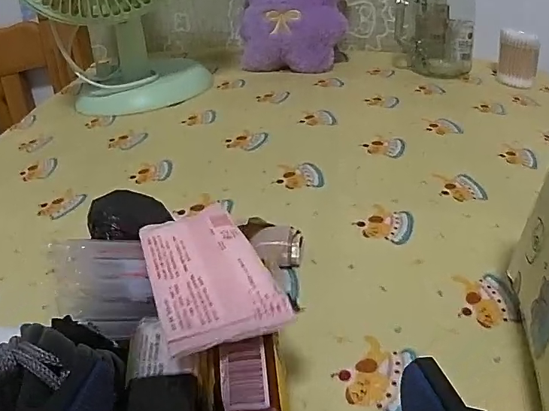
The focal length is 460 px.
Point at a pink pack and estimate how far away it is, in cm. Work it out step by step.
Position in the image: (215, 293)
Opposite edges: (154, 297), (262, 261)
Apparent span = √((262 - 154)² + (297 - 261)²) = 114 px
True span ≈ 3.8 cm
Distance = focal length × true span / apparent span = 460 × 3.8 / 114 = 15.3 cm
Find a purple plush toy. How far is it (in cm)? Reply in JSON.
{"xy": [295, 25], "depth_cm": 52.3}
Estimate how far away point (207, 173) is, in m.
0.350
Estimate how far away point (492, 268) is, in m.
0.236
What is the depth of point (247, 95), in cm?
49.8
